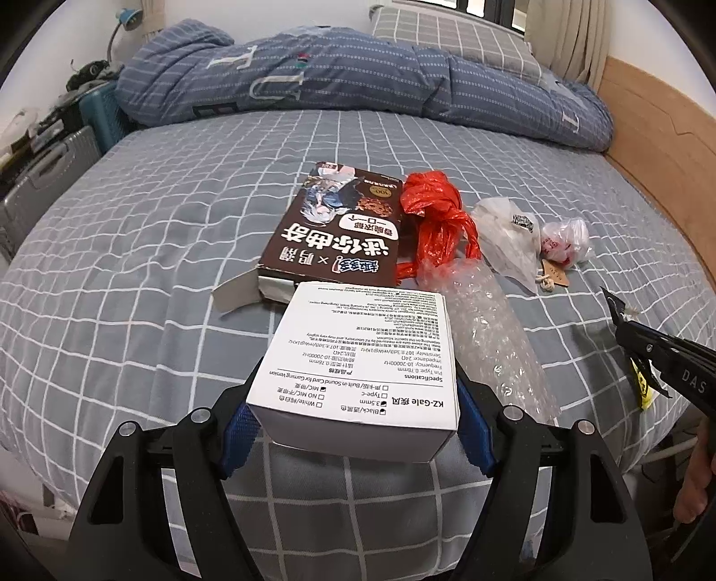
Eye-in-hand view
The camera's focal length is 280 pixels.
Which is farther away in this picture, point [226, 330] or the white box at pixel [361, 357]? Use a full sentence.
Answer:
Between point [226, 330] and the white box at pixel [361, 357], the greater distance from the camera belongs to point [226, 330].
Which is farther away in this picture, point [376, 212] or point [516, 97]? Use a full sentence.
Answer:
Between point [376, 212] and point [516, 97], the greater distance from the camera belongs to point [516, 97].
Which is farther away in this picture, point [184, 313] or point [546, 148]? Use a full sentence.
Answer:
Between point [184, 313] and point [546, 148], the greater distance from the camera belongs to point [546, 148].
Which is farther away in this picture, point [381, 510] or point [278, 77]? Use a full sentence.
Answer:
Between point [381, 510] and point [278, 77], the greater distance from the camera belongs to point [278, 77].
What's the as-the-crow-flies distance from point [546, 148] to point [184, 313]? Use a full sentence.
Answer:
distance from point [546, 148] to point [184, 313] is roughly 104.2 centimeters
